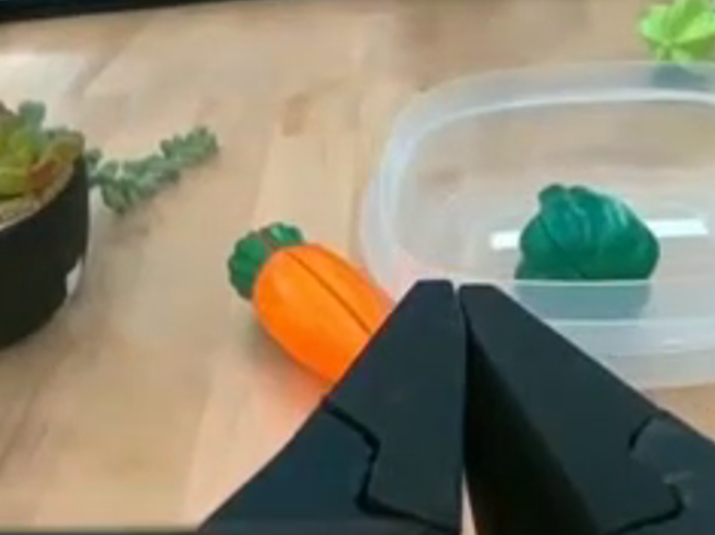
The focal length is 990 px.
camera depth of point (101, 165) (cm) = 48
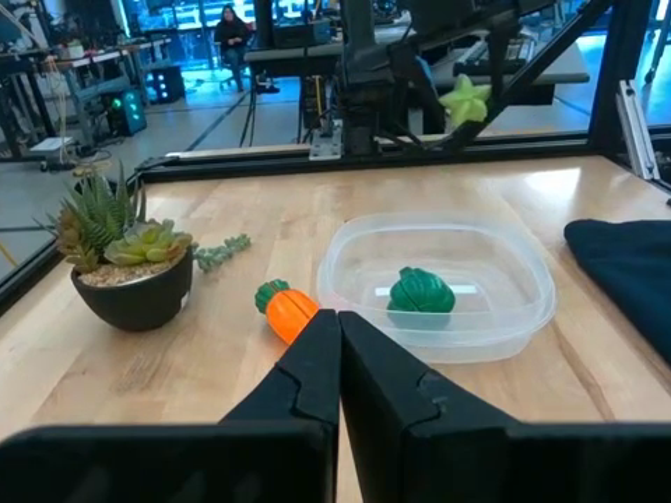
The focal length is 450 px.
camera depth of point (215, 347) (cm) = 36
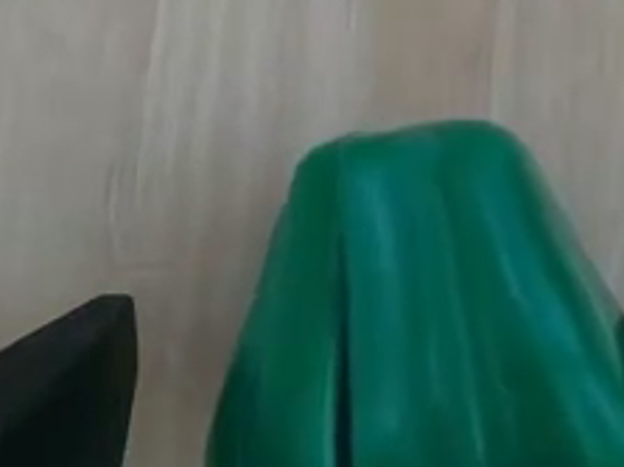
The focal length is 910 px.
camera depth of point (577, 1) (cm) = 13
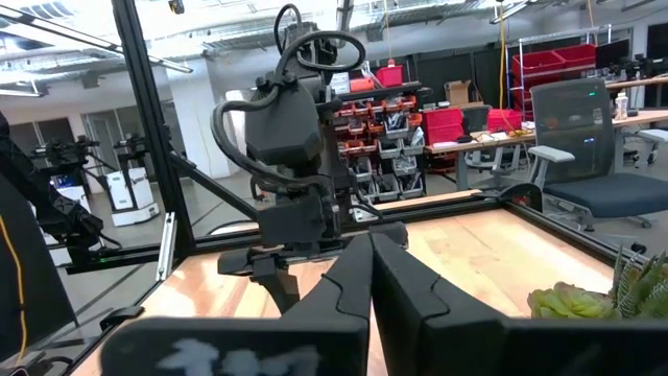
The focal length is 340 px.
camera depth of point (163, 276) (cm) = 65
